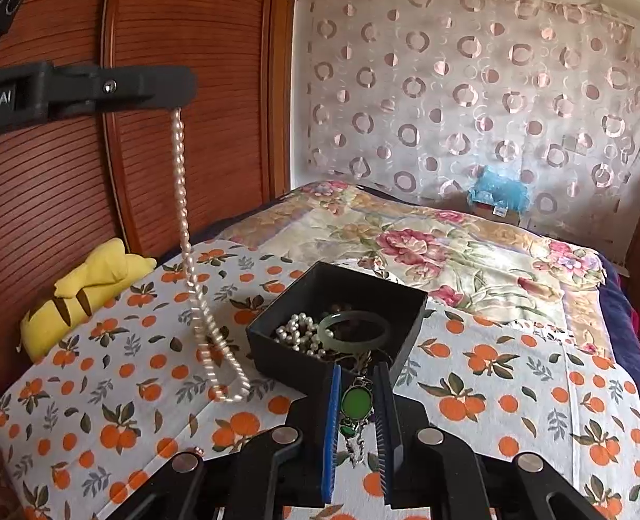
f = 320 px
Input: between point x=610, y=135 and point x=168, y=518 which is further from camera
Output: point x=610, y=135
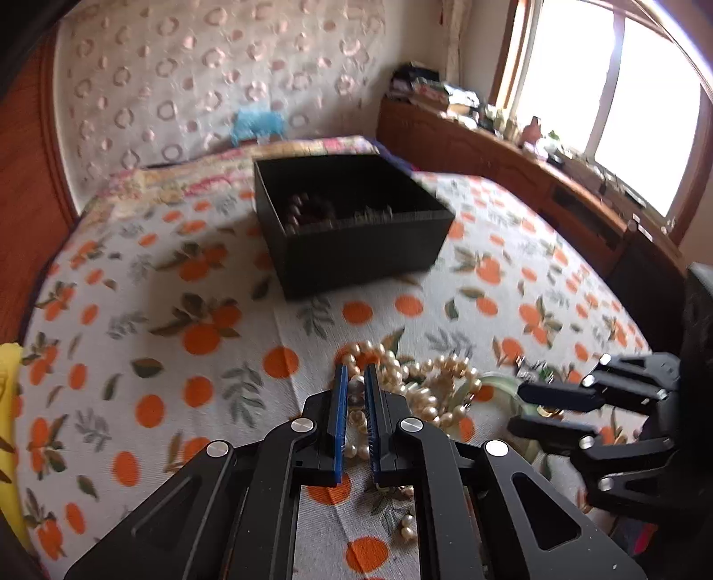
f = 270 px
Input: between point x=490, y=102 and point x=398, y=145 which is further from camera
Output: point x=398, y=145
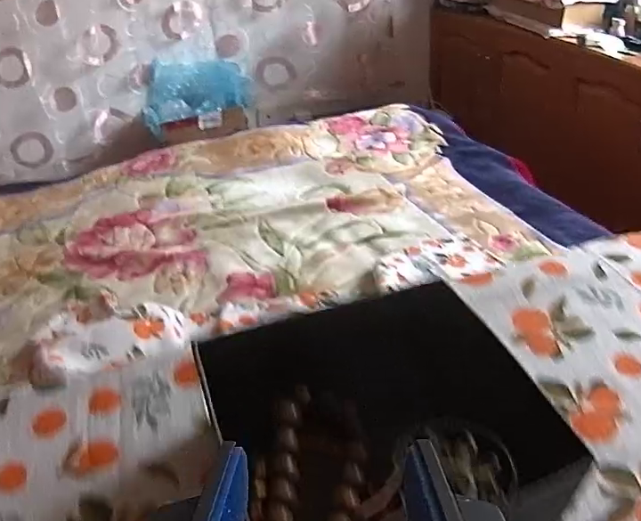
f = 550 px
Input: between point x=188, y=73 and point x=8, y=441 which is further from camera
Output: point x=188, y=73
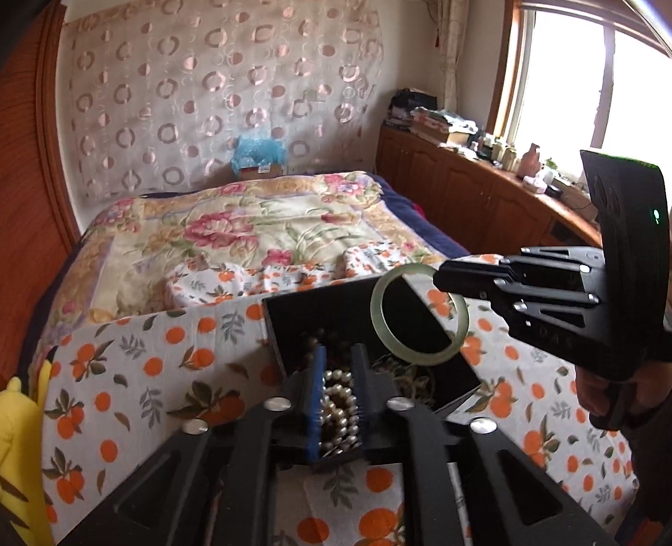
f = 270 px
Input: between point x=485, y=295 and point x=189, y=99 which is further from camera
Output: point x=189, y=99
